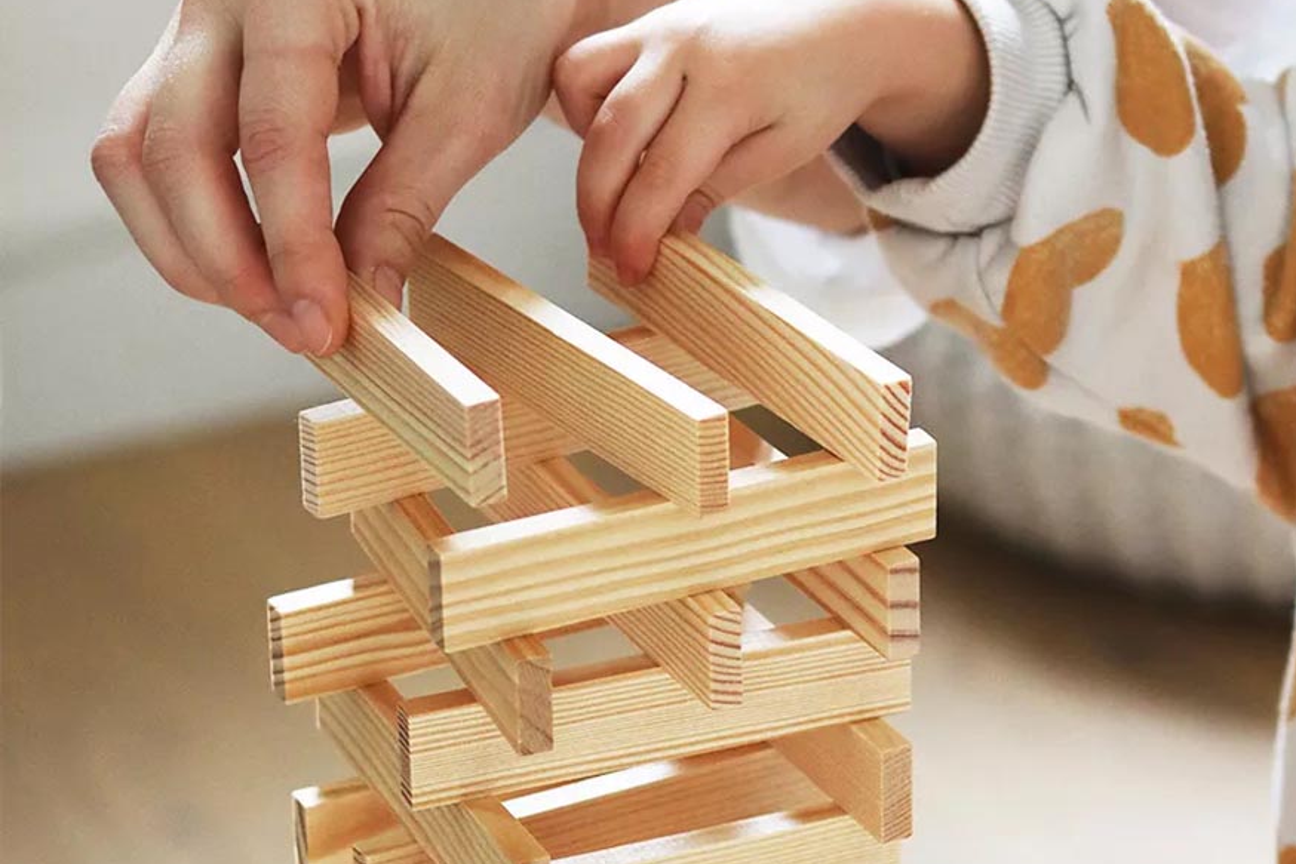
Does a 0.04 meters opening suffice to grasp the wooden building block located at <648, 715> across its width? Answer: Yep.
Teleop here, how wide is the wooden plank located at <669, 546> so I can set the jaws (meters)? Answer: 0.022 meters.
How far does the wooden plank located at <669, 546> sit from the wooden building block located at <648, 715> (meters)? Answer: 0.048 meters.
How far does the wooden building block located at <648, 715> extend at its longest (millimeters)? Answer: 117 millimeters.
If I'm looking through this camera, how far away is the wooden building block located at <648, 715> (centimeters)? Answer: 74.0 centimeters.
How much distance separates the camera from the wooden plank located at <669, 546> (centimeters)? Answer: 71.4 centimeters.
